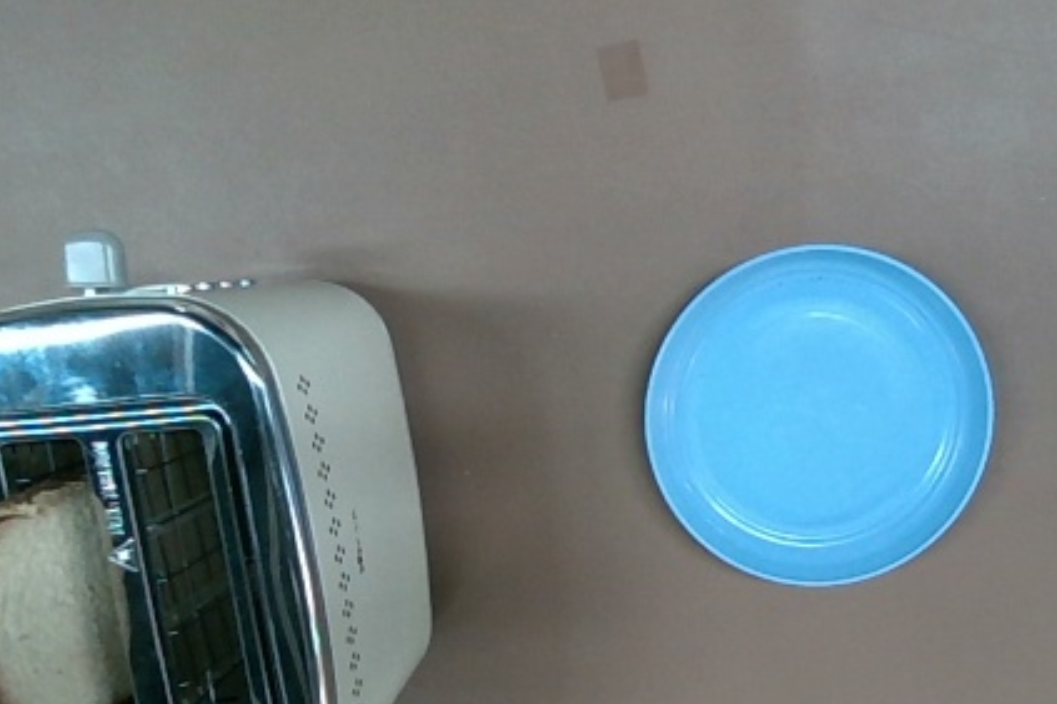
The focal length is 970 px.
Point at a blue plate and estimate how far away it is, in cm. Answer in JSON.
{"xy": [818, 420], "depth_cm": 56.9}
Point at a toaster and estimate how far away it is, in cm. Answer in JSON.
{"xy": [228, 415], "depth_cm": 39.6}
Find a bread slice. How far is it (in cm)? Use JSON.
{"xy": [23, 587], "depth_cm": 38.7}
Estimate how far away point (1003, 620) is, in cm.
59.9
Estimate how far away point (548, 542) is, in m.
0.595
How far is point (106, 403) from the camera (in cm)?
39.4
